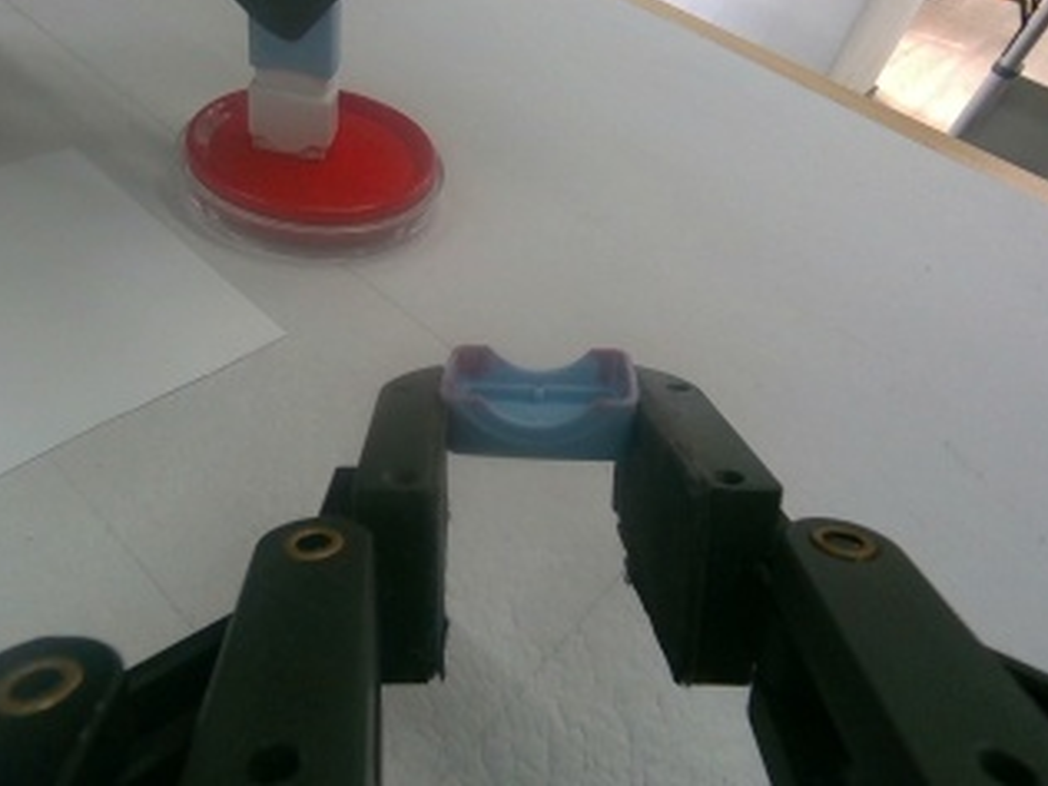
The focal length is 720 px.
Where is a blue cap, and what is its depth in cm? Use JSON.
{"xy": [542, 402], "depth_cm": 8.4}
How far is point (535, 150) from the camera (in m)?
0.27
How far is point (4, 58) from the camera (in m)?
0.25
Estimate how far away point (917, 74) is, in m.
2.31
